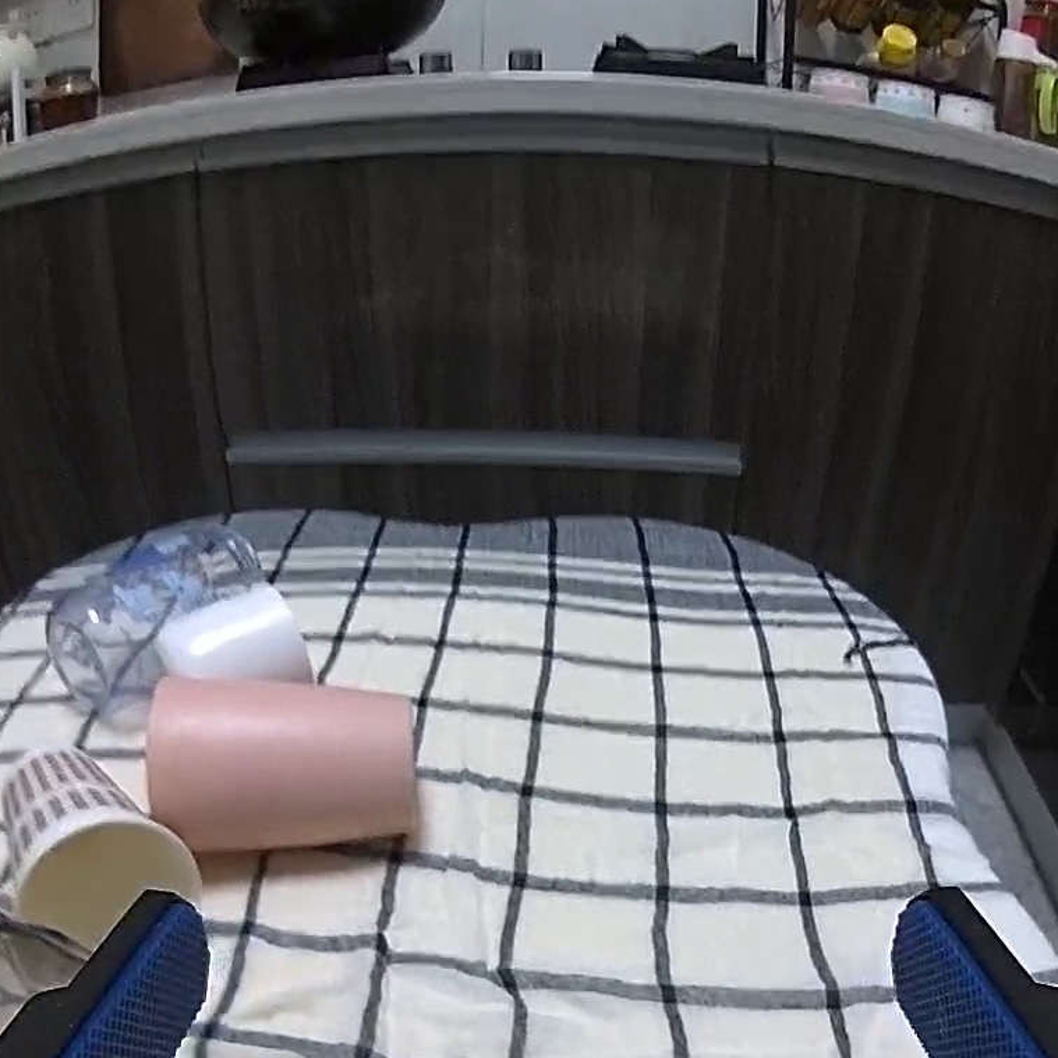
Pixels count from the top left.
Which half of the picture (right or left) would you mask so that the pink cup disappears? Left
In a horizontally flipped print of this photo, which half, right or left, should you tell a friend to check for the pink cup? Right
